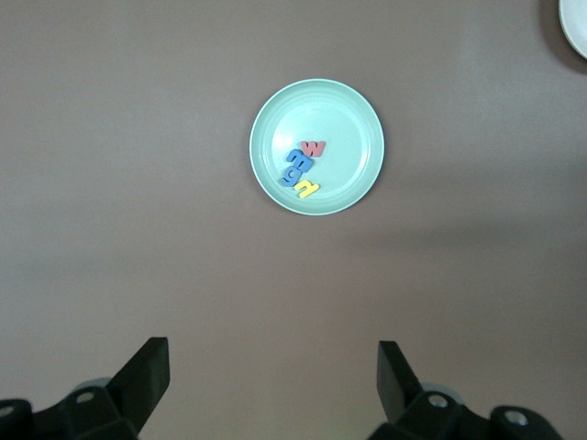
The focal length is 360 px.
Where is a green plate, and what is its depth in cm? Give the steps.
Position in the image: (316, 110)
Edges: (316, 79), (316, 214)
Apparent span = 214 − 79 = 135 px
Actual span ≈ 19.8 cm
Depth = focal length × actual span / apparent span = 360 × 19.8 / 135 = 52.8 cm
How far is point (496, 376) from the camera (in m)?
0.61
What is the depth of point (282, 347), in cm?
62.3
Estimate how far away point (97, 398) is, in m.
0.10
